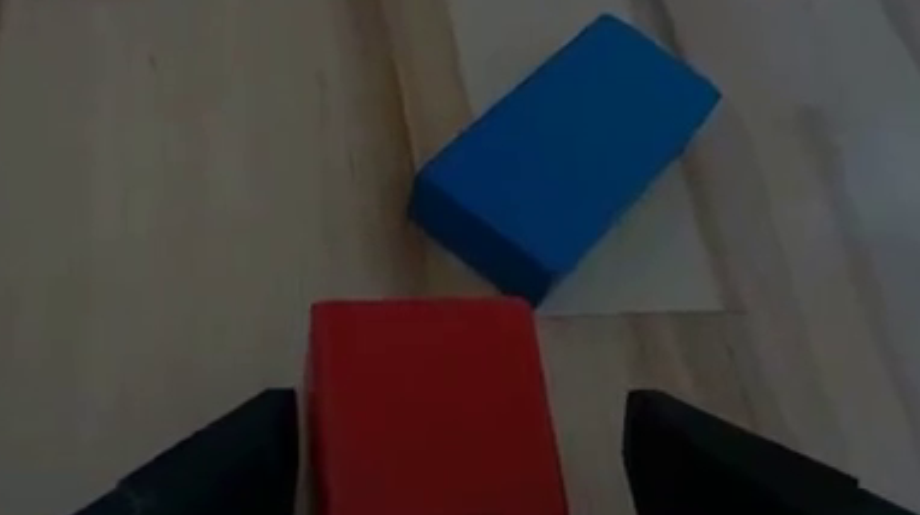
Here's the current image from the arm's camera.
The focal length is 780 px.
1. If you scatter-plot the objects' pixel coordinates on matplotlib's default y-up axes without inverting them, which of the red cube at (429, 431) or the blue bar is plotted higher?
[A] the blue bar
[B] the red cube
[B] the red cube
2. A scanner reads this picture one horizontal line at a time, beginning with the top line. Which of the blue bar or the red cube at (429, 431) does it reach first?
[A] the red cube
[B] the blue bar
[B] the blue bar
